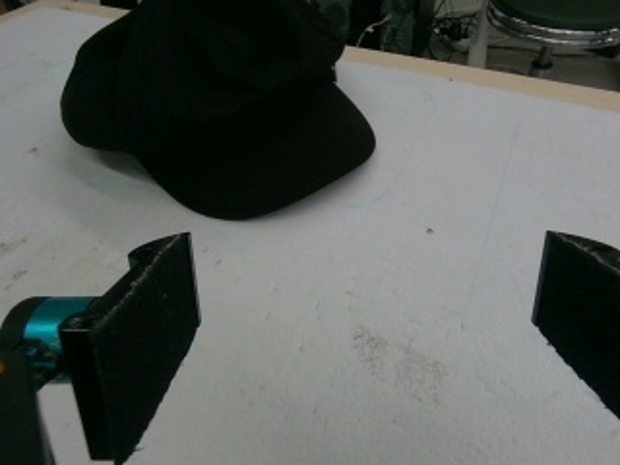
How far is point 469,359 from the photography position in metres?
0.212

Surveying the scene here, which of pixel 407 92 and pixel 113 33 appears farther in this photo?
pixel 407 92

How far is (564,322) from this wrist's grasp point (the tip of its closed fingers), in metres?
0.050

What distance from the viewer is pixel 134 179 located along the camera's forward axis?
327mm

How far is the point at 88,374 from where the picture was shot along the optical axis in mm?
63

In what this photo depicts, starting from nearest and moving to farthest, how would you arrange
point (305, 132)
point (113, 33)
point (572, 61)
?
point (305, 132)
point (113, 33)
point (572, 61)

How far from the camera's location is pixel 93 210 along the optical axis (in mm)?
306

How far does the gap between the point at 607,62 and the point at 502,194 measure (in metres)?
1.896

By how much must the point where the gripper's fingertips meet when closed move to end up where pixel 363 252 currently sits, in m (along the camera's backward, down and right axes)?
(-0.151, 0.006, 0.021)

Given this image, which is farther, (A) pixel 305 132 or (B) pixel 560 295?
(A) pixel 305 132

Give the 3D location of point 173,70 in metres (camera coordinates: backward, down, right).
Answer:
(-0.286, -0.109, -0.092)

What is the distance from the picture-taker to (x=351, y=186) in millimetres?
305

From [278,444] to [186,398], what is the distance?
0.168ft

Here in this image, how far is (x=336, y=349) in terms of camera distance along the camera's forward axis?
8.70 inches

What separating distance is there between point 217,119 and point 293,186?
0.211 ft

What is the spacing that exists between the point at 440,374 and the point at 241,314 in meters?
0.111

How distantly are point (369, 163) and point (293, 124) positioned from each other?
6.5 centimetres

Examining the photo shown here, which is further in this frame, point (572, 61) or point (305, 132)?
point (572, 61)

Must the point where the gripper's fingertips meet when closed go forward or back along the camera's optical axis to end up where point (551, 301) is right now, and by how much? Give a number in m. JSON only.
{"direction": "back", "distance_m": 0.021}

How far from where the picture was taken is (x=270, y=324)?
23.4 cm

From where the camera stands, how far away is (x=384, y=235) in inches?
10.69

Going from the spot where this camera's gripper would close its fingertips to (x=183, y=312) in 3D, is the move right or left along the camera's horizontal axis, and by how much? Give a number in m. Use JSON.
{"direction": "left", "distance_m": 0.039}

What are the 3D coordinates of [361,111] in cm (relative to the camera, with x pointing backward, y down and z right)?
(-36.8, -10.6, 4.5)

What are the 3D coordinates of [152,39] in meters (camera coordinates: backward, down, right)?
(-0.297, -0.135, -0.110)

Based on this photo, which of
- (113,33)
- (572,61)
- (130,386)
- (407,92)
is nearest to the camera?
(130,386)

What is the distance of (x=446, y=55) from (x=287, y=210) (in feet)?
5.913

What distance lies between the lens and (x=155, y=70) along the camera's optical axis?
0.935 feet
